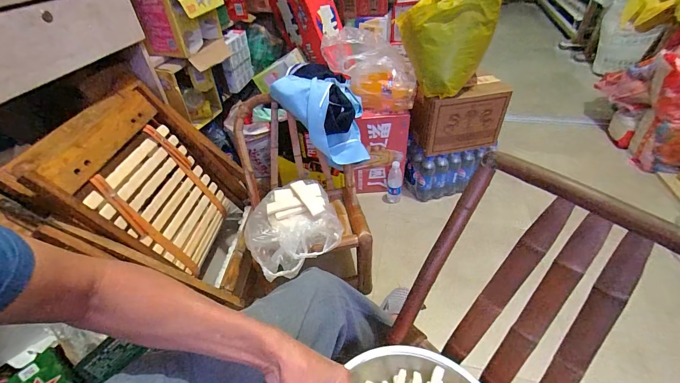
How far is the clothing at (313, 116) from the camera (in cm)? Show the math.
Endpoints: (290, 75), (364, 161)
Actual size ≈ 36.4 cm
Apparent size = √((364 − 290)² + (161 − 75)²) = 113 px
Focal length ≈ 310 px
Distance = focal length × actual size ÷ apparent size = 310 × 36.4 ÷ 113 = 99.9 cm
